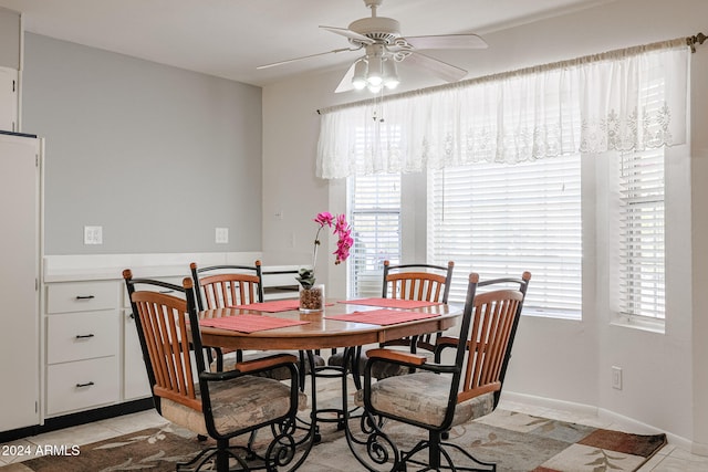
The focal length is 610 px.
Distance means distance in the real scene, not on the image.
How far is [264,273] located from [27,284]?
1642mm

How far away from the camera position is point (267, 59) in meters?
4.60

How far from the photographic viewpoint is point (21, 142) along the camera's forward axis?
3316 millimetres

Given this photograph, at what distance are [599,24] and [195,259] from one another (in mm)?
3313

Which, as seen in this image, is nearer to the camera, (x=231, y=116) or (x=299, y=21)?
(x=299, y=21)

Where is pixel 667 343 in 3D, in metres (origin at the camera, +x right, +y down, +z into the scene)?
(1.66, 0.57, 3.21)

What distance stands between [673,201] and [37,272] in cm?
348

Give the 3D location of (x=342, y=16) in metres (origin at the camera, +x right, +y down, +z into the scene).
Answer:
(-0.07, -1.33, 3.68)

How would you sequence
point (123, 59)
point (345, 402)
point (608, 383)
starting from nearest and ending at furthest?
point (345, 402)
point (608, 383)
point (123, 59)

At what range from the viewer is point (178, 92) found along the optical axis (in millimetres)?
4770

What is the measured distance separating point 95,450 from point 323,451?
1.18 meters

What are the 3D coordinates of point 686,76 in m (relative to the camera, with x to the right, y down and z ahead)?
(1.71, -0.82, 3.13)

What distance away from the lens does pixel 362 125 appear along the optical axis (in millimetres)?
4664

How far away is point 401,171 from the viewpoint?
4.39 m

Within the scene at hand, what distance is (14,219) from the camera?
3.31m

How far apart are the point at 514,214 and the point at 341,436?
71.6 inches

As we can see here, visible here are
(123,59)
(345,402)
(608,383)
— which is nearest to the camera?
(345,402)

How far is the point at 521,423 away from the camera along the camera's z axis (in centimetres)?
353

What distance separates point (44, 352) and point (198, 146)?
2.08 metres

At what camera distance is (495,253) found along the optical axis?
410 cm

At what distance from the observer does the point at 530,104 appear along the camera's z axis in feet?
12.4

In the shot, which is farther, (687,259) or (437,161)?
(437,161)

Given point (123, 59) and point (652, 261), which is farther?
point (123, 59)
